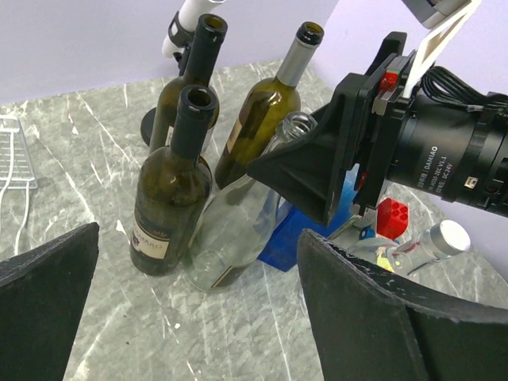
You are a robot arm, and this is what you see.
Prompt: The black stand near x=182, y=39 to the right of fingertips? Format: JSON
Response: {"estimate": false}

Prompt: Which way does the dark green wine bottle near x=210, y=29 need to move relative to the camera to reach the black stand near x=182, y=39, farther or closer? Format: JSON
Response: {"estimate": "farther"}

